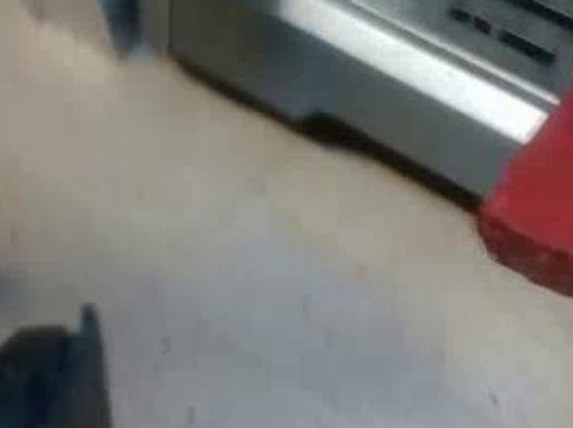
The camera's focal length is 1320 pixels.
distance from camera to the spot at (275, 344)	39.4 centimetres
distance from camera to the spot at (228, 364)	39.2 centimetres
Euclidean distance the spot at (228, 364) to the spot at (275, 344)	1.5 centimetres
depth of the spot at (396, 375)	38.2 centimetres
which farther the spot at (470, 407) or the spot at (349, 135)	The spot at (349, 135)
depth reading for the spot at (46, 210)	43.7 centimetres
